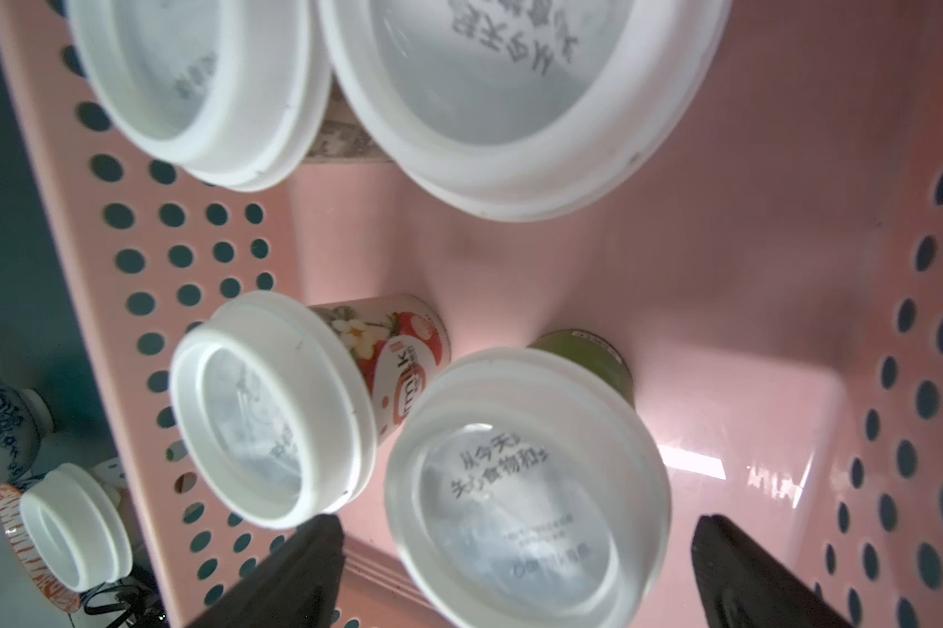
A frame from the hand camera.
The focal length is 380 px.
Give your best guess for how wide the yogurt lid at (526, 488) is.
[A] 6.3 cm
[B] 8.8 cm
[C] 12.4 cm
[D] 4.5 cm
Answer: A
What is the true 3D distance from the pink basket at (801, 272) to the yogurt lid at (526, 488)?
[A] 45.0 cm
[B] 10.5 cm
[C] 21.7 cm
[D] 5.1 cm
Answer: B
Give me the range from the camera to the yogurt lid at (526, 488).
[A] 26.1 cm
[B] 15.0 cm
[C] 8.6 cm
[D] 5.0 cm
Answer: C
